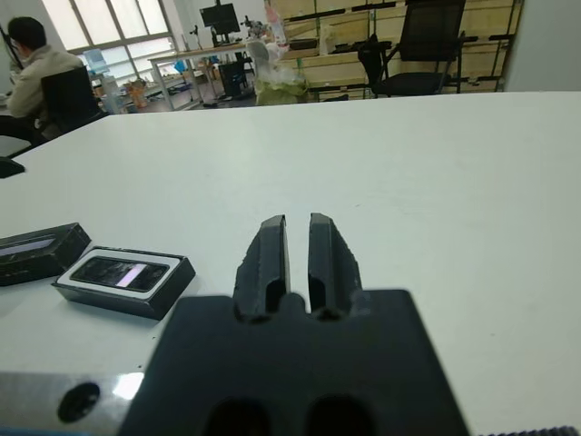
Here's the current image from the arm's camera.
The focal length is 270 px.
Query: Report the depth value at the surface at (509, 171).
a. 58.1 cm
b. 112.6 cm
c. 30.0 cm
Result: c
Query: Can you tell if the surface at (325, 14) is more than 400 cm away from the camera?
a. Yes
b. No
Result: b
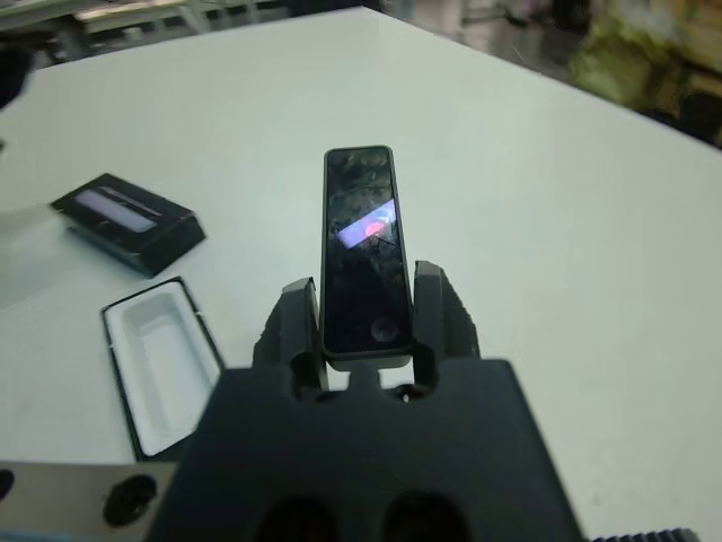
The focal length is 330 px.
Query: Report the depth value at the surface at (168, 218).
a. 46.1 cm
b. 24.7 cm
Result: b
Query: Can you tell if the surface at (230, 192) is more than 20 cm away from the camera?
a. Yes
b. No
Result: a
